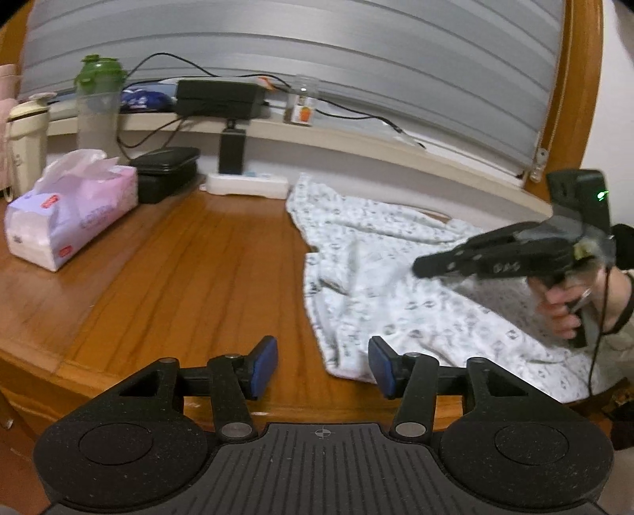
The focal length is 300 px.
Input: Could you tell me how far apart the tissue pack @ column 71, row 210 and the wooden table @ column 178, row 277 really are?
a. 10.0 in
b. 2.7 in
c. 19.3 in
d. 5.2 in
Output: d
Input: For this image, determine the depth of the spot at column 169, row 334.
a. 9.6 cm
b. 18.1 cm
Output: b
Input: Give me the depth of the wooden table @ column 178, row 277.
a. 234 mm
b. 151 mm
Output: a
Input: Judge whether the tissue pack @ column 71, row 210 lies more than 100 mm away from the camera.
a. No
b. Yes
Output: b
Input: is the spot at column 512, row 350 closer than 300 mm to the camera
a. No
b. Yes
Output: b
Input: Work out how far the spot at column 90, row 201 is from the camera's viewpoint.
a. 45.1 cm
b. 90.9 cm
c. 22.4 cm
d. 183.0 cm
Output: c
